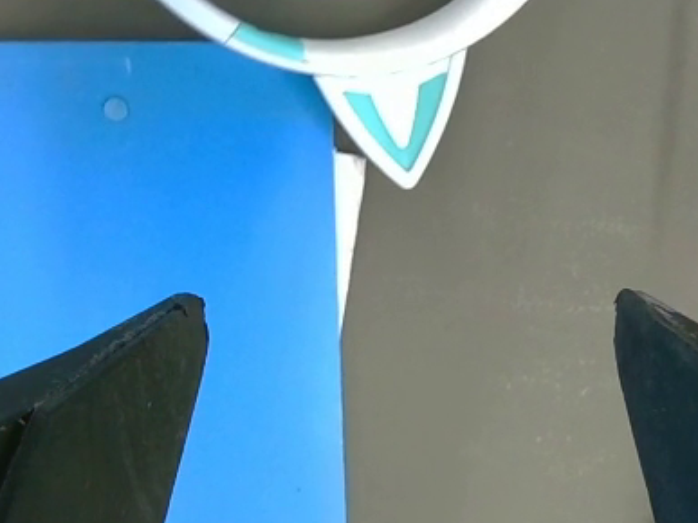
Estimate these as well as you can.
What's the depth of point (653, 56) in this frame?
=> 27.0 cm from the camera.
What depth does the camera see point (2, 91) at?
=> Somewhere near 23.8 cm.
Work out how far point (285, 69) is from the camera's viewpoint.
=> I'd estimate 24.9 cm.
